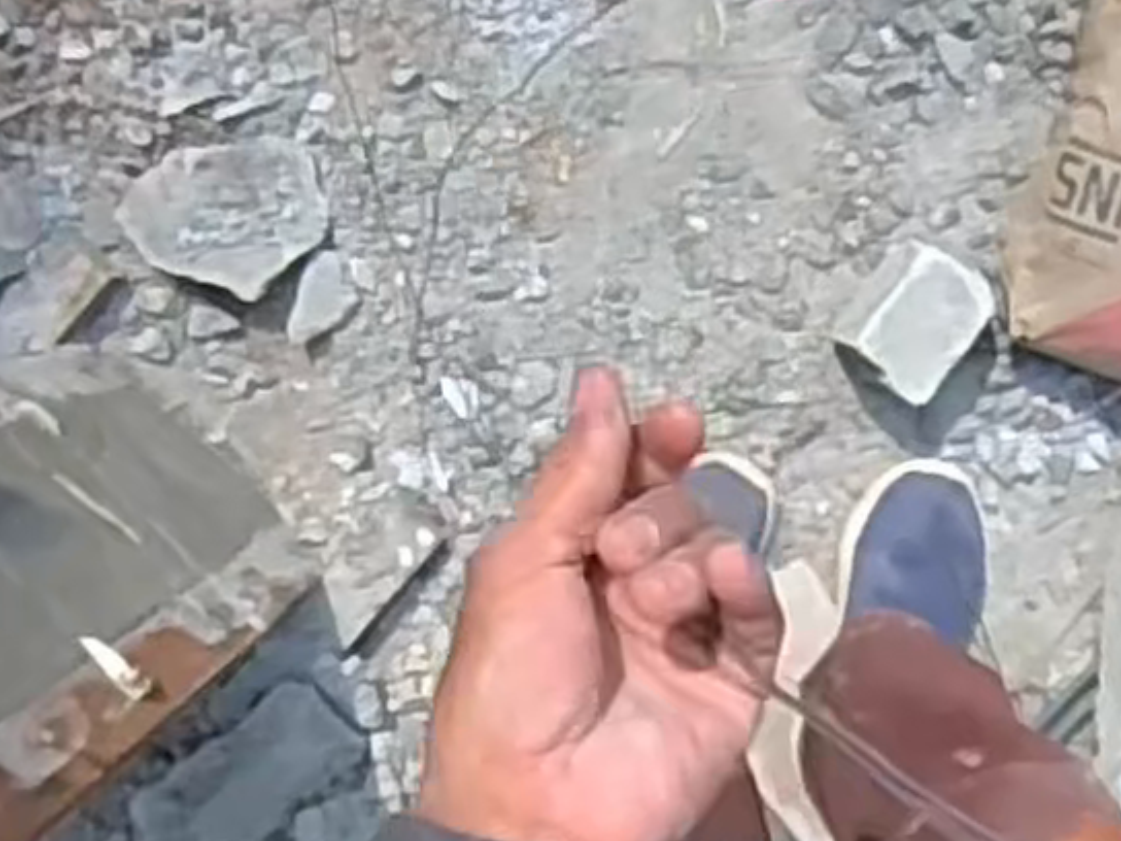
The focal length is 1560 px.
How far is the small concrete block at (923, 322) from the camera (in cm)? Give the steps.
Edge pixels: (973, 267), (881, 385)
True size ≈ 11.4 cm
Apparent size = √((973 − 881)² + (385 − 267)²) = 150 px
Depth = focal length × true size / apparent size = 1560 × 11.4 / 150 = 118.6 cm
